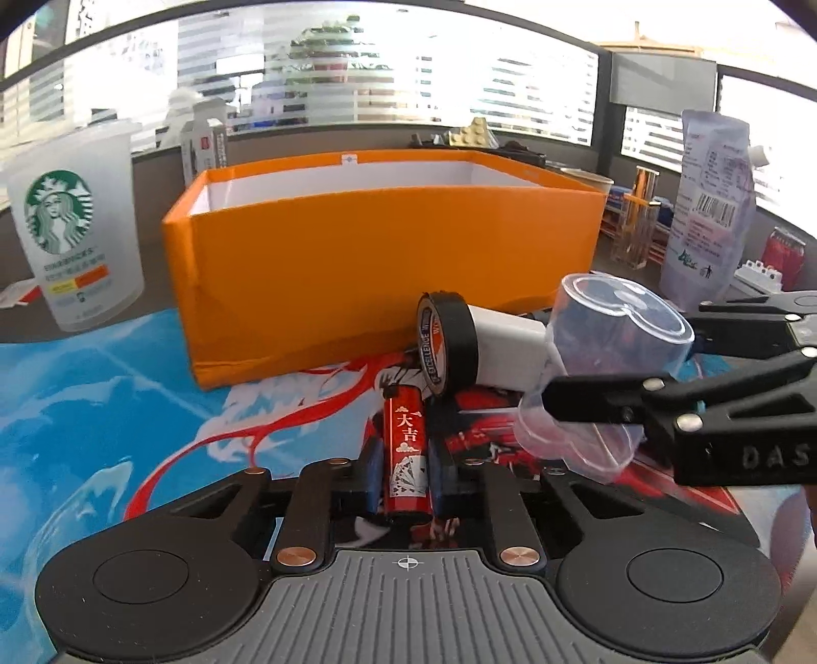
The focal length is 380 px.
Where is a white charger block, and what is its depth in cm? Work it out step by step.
Pixel: (505, 347)
Opposite edges: (498, 387), (511, 315)
Size in pixels = sqrt((511 - 498)^2 + (387 - 315)^2) = 73 px
Actual size: about 4.0 cm
Depth = focal length * actual size / size in pixels = 380 * 4.0 / 73 = 20.8 cm
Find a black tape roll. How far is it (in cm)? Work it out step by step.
Pixel: (447, 343)
Opposite edges: (444, 291), (451, 394)
Size in pixels = sqrt((451 - 444)^2 + (394 - 291)^2) = 103 px
Actual size: about 5.1 cm
Depth = focal length * actual size / size in pixels = 380 * 5.1 / 103 = 18.8 cm
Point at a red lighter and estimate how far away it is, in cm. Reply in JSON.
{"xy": [407, 449], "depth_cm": 12.7}
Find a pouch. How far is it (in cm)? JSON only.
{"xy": [710, 204], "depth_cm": 26.8}
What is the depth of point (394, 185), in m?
0.37
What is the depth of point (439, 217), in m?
0.20
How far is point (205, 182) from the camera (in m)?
0.29
